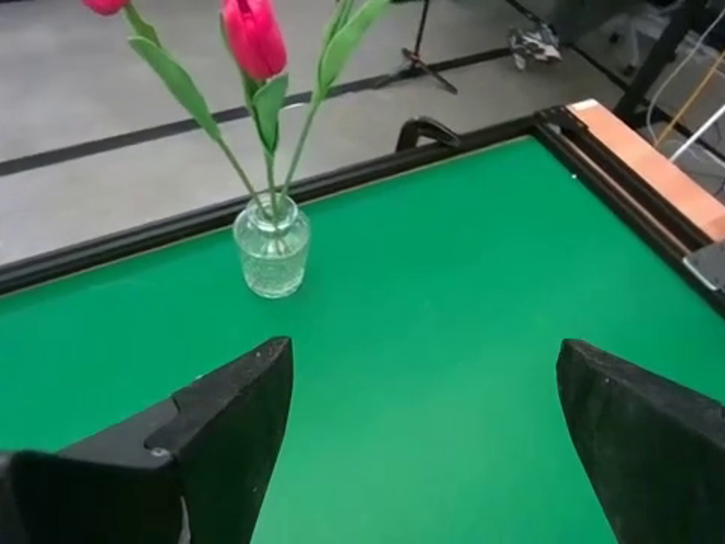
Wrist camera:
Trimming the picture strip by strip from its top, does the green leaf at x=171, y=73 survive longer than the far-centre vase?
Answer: No
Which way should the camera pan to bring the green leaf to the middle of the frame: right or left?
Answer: Left
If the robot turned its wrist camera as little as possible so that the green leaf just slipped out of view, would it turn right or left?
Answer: Right
